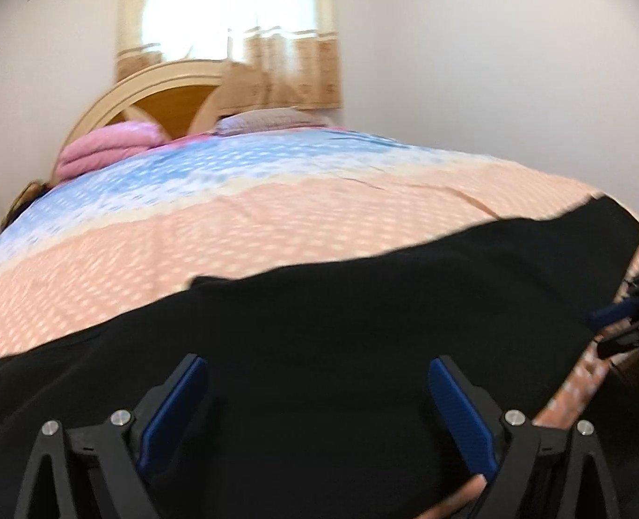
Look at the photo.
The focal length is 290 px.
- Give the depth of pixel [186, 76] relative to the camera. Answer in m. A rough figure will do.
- The camera is 1.35 metres from pixel [186, 76].
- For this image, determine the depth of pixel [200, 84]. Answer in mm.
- Its depth is about 1414 millimetres.
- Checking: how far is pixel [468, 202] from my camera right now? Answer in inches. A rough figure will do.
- 14 inches from the camera.
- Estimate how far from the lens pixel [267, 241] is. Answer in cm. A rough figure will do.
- Estimated at 28 centimetres.
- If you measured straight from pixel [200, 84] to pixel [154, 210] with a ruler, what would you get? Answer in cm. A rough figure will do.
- That's roughly 149 centimetres.
